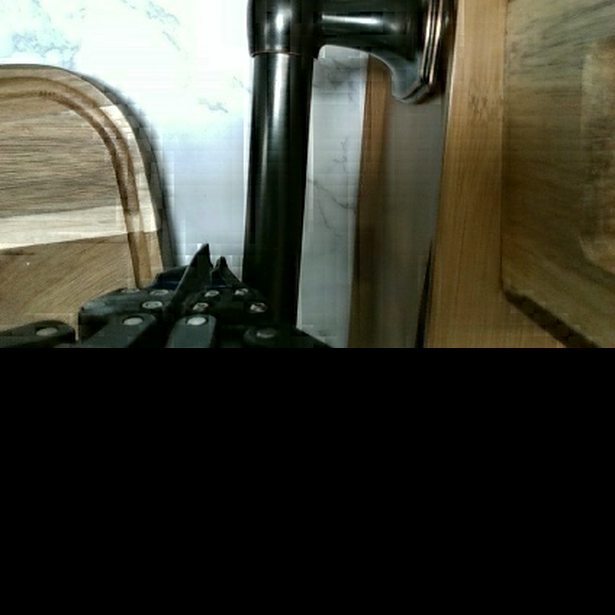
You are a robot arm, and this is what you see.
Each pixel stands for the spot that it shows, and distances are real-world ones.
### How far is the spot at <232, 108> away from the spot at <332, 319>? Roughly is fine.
Roughly 12 centimeters.

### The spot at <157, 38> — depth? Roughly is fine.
It's about 22 centimeters away.

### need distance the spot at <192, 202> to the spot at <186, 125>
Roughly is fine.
They're about 4 centimeters apart.

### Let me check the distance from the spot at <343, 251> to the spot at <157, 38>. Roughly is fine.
I'd say 14 centimeters.

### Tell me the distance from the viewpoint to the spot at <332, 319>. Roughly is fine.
That's 23 centimeters.

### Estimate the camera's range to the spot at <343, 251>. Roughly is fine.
About 23 centimeters from the camera.

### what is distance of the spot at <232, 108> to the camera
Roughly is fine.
Estimated at 22 centimeters.

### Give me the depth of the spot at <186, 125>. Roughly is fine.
The spot at <186, 125> sits about 22 centimeters away.

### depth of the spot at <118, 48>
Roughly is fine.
Roughly 22 centimeters.

